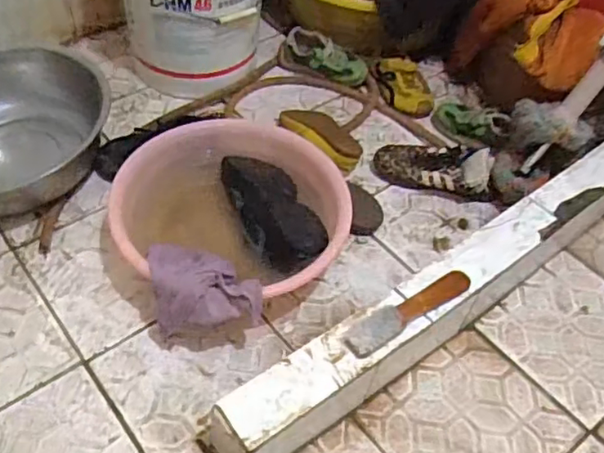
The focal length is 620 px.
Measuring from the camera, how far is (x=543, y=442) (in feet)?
2.81

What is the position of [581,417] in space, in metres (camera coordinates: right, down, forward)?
(0.386, 0.264, 0.882)

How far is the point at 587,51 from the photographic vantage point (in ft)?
3.49

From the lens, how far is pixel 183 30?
114.8cm

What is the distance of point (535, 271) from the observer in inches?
40.91

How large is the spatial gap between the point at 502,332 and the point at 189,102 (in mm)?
709

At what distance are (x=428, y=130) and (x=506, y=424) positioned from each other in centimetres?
58.6

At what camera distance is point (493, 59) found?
1241mm

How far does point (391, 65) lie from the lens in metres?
1.27

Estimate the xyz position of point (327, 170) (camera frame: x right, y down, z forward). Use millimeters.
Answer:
(39, -88, 983)

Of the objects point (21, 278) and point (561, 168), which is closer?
point (21, 278)

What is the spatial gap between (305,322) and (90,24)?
0.83 m

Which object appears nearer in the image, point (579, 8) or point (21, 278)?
point (21, 278)

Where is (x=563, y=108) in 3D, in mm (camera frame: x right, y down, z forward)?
(446, -202, 1090)

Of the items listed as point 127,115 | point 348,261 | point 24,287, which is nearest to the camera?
point 24,287

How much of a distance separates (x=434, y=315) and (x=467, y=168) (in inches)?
14.65

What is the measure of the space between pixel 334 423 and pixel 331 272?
0.26 metres

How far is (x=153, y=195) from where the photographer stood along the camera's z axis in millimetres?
964

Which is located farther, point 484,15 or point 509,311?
point 484,15

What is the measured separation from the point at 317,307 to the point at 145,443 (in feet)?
1.05

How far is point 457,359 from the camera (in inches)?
36.67

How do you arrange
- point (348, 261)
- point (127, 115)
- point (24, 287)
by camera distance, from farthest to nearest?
point (127, 115), point (348, 261), point (24, 287)

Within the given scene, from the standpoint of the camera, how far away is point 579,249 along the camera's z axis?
3.551 ft
